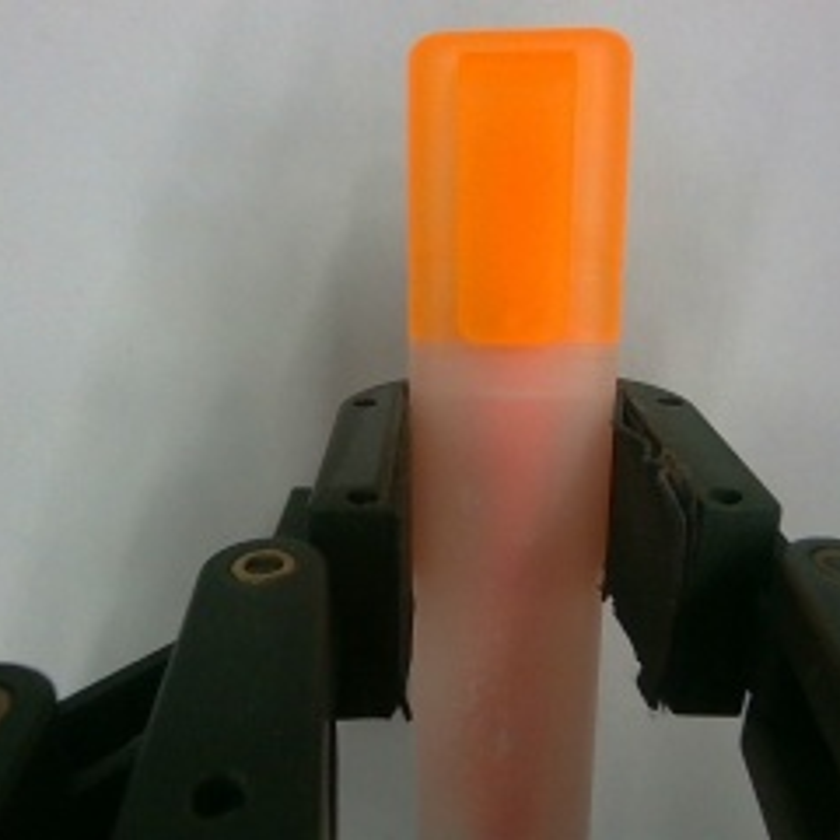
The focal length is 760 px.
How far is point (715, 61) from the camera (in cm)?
14.6
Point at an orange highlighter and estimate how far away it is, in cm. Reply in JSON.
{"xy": [516, 127], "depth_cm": 7.3}
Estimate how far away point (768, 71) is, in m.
0.14
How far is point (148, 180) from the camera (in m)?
0.16
